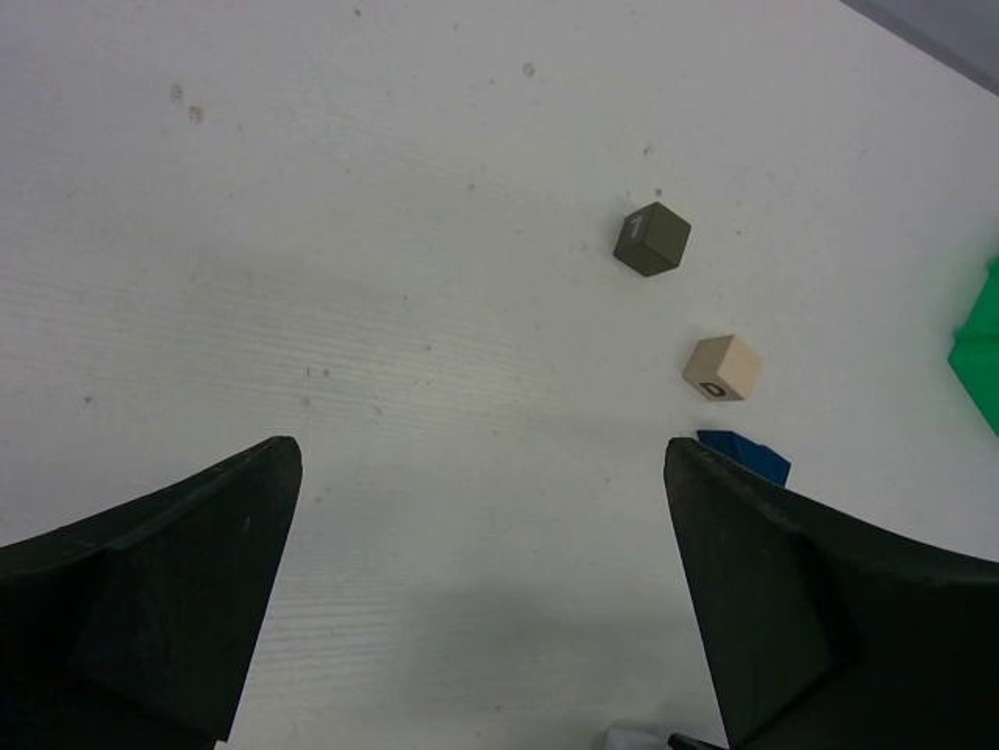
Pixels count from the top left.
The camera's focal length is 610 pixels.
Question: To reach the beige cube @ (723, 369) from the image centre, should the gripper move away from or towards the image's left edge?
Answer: Away from.

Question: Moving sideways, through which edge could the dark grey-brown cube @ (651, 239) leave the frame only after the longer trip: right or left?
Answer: Left.

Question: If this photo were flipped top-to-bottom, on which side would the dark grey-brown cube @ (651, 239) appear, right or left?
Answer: Right.

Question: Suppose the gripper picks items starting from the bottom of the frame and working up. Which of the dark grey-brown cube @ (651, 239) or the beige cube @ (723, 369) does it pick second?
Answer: The dark grey-brown cube.

